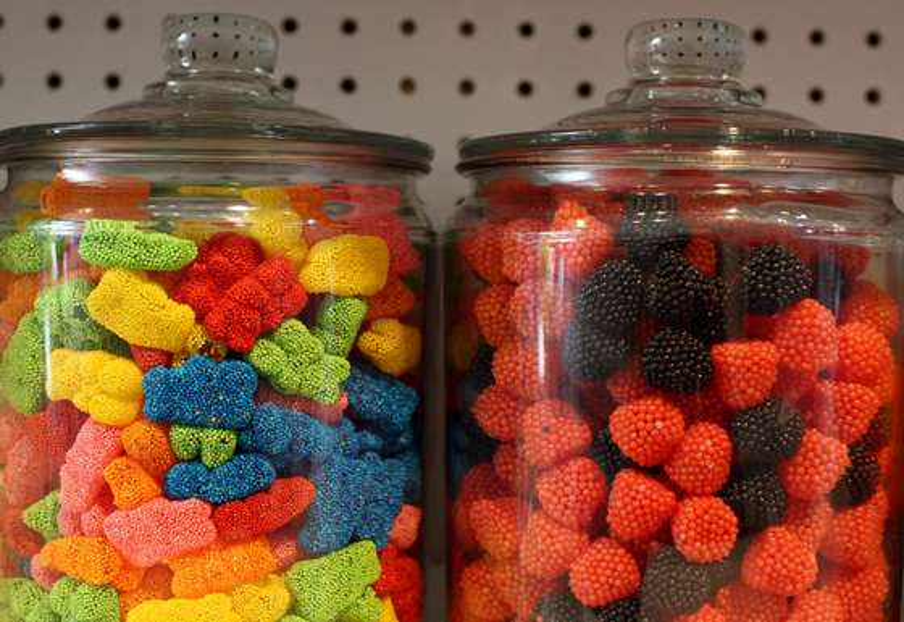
Q: Need depth of the black berry candy at [611, 298] from the camera. Measure in meters. Round it.
A: 0.58 metres or so.
Q: From this vantage point, how far off is the yellow candy at [141, 312]? Measure in meters. Round it.
A: The yellow candy at [141, 312] sits about 0.58 metres away.
Q: Say whether the orange berry candy at [778, 564] is located less than 0.96 metres from the camera that shot this. Yes or no?
A: yes
Q: From the camera, how far is the pink candy at [160, 530]? Measure in meters. Round it.
A: Approximately 0.58 metres.
Q: Tell me the distance between the camera and the blue candy at [202, 393]. Measure in meters. Round it.
A: The camera is 0.58 metres from the blue candy at [202, 393].
Q: Say how far the orange berry candy at [778, 564] is from the yellow candy at [141, 312]. Measure in meters. Round it.
A: That's roughly 0.22 metres.
Q: I'd like to know the distance between the blue candy at [202, 393] and the pink candy at [160, 530]. Measure in meters. Round it.
A: Around 0.05 metres.
